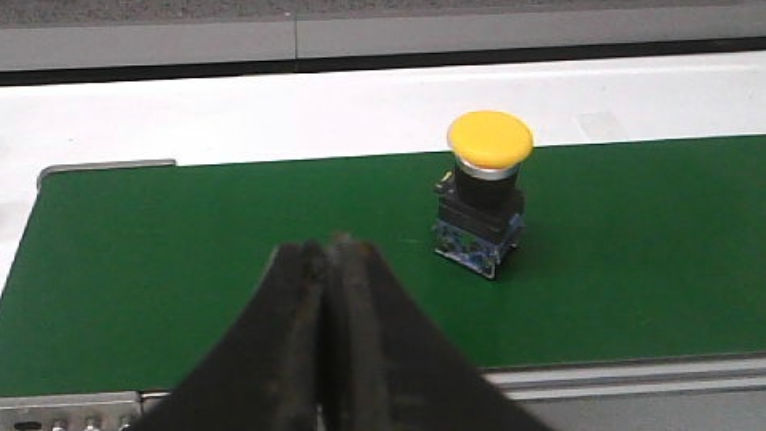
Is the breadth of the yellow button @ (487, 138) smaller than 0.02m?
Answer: no
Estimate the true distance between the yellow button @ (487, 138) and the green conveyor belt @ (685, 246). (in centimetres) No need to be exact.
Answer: I'd say 13cm.
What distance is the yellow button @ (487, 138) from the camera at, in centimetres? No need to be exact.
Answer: Depth: 36cm.
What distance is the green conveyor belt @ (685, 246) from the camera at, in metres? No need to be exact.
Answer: The depth is 0.40m.
